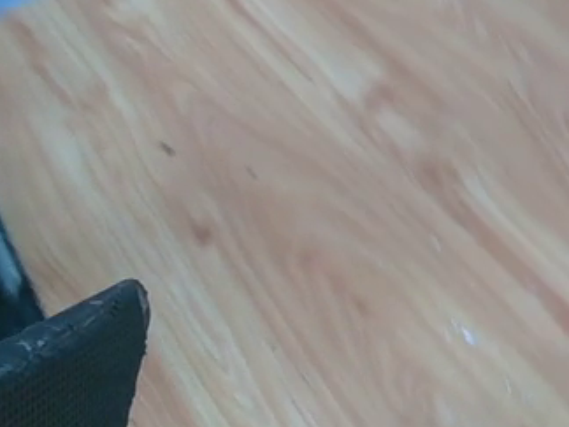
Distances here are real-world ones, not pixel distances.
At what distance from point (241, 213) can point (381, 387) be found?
0.165m

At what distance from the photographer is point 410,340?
1.507 ft

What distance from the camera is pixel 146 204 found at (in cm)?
56.7

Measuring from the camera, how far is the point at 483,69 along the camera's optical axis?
0.564 m

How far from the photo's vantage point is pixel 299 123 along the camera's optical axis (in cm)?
57.6

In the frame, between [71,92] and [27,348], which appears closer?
[27,348]

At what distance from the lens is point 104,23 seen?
0.694 metres

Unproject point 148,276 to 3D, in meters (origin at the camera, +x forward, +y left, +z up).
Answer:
(0.531, 0.089, -0.043)

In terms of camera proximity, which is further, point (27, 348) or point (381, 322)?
point (381, 322)

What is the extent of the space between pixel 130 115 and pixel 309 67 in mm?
147

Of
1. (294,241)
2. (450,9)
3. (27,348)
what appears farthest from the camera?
(450,9)

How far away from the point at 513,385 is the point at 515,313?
4.6 centimetres

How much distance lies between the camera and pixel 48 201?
59.0 centimetres

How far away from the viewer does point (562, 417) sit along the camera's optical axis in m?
0.411

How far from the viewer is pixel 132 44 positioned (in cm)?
66.9

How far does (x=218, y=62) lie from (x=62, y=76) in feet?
0.445

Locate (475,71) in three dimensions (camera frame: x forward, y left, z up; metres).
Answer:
(0.566, -0.147, 0.110)

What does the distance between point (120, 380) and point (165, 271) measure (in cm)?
39.7

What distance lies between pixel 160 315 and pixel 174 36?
0.266 metres

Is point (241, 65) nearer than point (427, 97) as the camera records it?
No

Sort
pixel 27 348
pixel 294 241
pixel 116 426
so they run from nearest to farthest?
pixel 27 348, pixel 116 426, pixel 294 241

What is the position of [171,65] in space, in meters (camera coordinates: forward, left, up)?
(0.644, 0.091, 0.123)

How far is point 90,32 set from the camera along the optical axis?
68.9 cm
